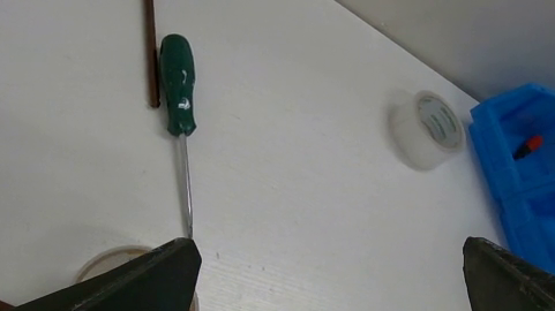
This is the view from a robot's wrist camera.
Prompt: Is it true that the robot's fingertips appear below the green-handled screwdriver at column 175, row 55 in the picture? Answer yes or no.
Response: Yes

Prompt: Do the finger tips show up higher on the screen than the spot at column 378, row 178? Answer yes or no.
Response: No

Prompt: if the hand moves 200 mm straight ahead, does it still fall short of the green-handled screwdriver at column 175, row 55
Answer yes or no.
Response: Yes

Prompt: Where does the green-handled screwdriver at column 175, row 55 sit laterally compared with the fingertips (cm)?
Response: Left by 14.6 cm

